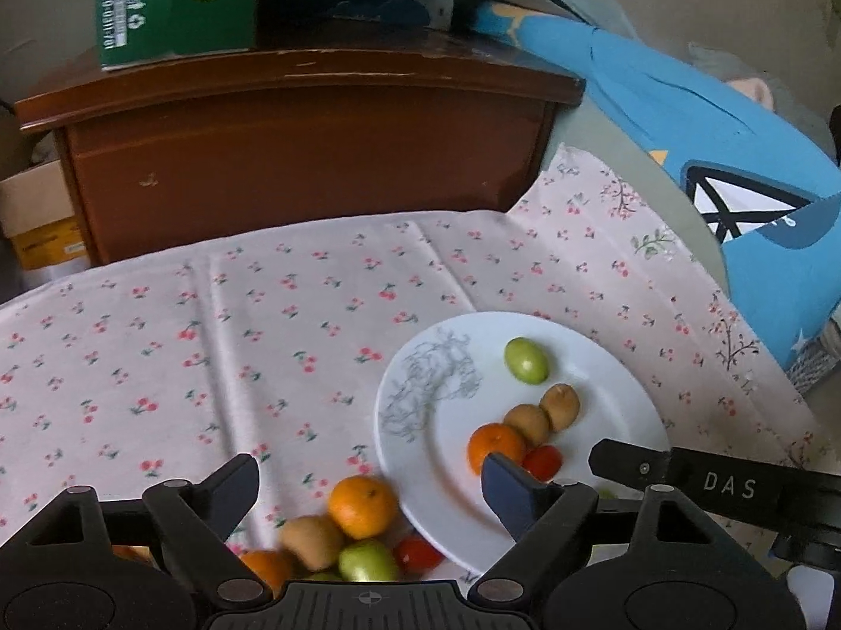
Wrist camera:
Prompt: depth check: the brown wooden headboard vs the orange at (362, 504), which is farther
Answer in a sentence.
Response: The brown wooden headboard is the farther one.

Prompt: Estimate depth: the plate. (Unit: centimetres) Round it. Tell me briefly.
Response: Around 29 centimetres.

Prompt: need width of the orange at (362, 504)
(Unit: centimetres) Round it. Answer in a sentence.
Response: My estimate is 3 centimetres.

